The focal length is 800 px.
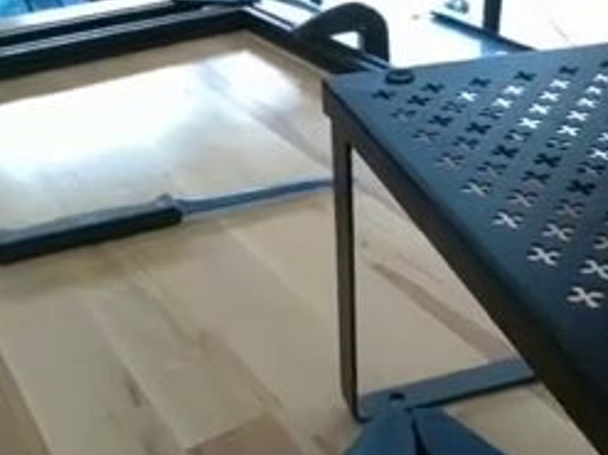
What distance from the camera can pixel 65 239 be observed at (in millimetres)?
442

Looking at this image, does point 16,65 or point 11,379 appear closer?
point 11,379

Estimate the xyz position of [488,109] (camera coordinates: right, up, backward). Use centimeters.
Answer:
(5.4, 3.4, -23.5)

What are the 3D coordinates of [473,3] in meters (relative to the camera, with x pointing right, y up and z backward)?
(0.794, 1.033, -3.771)

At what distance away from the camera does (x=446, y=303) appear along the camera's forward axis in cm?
38.5

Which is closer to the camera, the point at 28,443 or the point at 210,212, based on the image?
the point at 28,443

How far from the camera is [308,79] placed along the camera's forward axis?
2.165 ft

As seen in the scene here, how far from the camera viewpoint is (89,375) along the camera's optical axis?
1.149 feet

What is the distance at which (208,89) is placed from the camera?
0.653 m

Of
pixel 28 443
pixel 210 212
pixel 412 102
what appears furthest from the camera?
pixel 210 212

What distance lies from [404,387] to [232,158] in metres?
0.250

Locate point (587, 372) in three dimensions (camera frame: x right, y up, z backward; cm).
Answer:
(5.0, -2.5, -13.5)

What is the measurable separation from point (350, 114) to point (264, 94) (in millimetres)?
405

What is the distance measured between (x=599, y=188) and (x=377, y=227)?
10.36 inches

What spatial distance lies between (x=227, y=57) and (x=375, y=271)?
0.362 metres

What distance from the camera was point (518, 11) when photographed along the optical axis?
3.857 metres

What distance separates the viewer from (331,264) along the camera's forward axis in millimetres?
421

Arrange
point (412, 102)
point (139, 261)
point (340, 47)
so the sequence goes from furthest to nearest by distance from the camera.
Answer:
point (340, 47) → point (139, 261) → point (412, 102)

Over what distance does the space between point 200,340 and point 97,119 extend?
0.290m

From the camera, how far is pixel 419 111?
235 millimetres

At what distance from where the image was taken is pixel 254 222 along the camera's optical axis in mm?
463

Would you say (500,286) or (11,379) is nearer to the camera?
(500,286)

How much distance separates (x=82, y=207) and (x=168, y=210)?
61 mm
